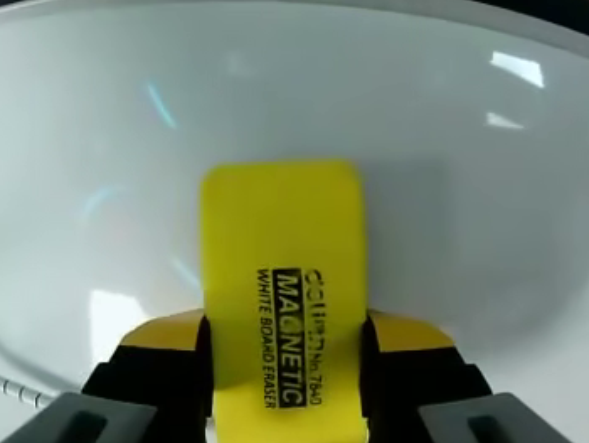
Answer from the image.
What is the depth value of pixel [229, 437]?
Answer:
Pixel [229, 437] is at a depth of 9.5 cm.
What distance is pixel [78, 32] from the camera at?
Answer:
The range from the camera to pixel [78, 32] is 13.8 cm.
Give me the range from the camera to pixel [145, 133].
Answer:
The camera is separated from pixel [145, 133] by 13.4 cm.
Estimate the camera's range to pixel [71, 138].
Answer:
The depth of pixel [71, 138] is 13.5 cm.
Q: distance between pixel [229, 437] and pixel [424, 186]?
Answer:
The distance from pixel [229, 437] to pixel [424, 186] is 11.2 cm.
From the camera, how far is pixel [519, 371]?
Answer:
Looking through the camera, pixel [519, 371] is about 12.5 cm away.
